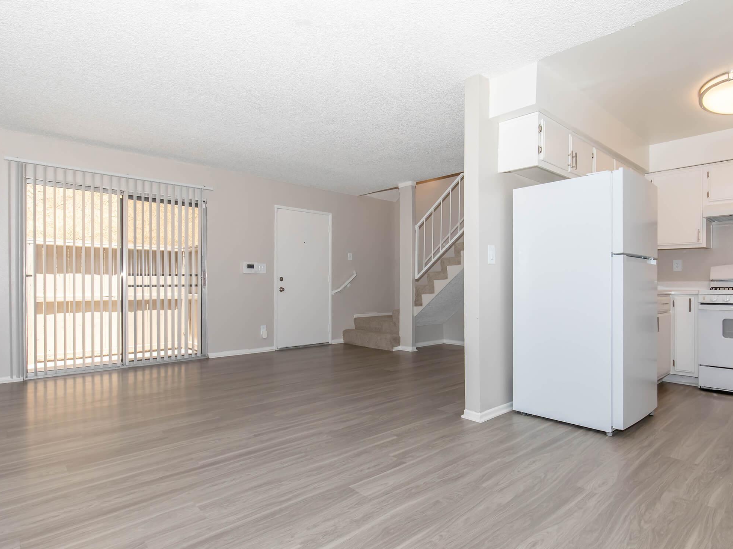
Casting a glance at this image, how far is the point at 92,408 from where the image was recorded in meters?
3.48

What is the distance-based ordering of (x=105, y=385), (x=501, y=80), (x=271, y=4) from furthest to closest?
(x=105, y=385) > (x=501, y=80) > (x=271, y=4)

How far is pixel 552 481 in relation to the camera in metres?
2.10

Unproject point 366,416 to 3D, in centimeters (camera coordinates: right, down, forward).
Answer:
(1, 104, 321)

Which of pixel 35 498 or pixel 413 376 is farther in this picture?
pixel 413 376

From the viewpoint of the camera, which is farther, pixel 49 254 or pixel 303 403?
pixel 49 254

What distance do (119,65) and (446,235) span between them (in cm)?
522

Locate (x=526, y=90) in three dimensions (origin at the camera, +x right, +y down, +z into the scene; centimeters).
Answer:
(111, -128, 300)

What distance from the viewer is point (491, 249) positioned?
3.18 meters

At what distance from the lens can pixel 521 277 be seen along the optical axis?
10.3ft

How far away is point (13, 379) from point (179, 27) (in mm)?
3940

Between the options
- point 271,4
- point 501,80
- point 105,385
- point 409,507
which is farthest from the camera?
point 105,385

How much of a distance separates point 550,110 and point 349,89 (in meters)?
1.51

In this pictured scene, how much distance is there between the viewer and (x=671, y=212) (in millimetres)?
4389

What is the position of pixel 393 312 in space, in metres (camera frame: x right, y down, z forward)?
(0.44, 0.62, 7.11)

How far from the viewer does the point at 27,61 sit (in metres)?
3.06

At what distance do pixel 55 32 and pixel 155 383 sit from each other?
3.00 meters

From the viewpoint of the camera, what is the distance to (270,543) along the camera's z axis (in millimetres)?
1671

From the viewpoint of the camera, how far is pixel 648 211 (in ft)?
9.73

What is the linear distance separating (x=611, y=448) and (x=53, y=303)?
5.20 metres

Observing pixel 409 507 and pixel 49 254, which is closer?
pixel 409 507

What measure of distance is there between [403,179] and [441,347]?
257 centimetres

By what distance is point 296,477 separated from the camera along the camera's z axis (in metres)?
2.22
